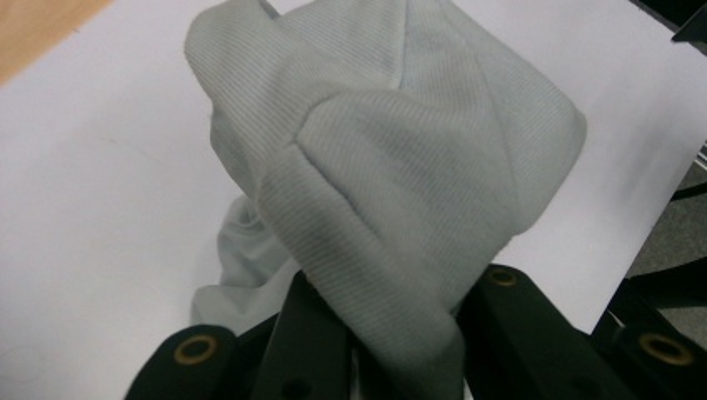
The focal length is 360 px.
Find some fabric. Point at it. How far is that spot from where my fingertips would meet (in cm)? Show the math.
Where the fingertips would meet: at (386, 206), depth ≈ 11.2 cm
Fabric: at (396, 137), depth ≈ 6.5 cm
Ahead = object depth - fingertip depth = 6.5 - 11.2 = -4.7 cm
Right of the fingertips ≈ -0.2 cm
Down from the fingertips ≈ -1.3 cm
Total distance = sqrt(ahead^2 + right^2 + down^2) = sqrt((-4.7)^2 + (-0.2)^2 + (-1.3)^2) = 4.9 cm
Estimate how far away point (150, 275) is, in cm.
27.3
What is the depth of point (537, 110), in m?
0.08
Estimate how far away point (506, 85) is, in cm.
7.5
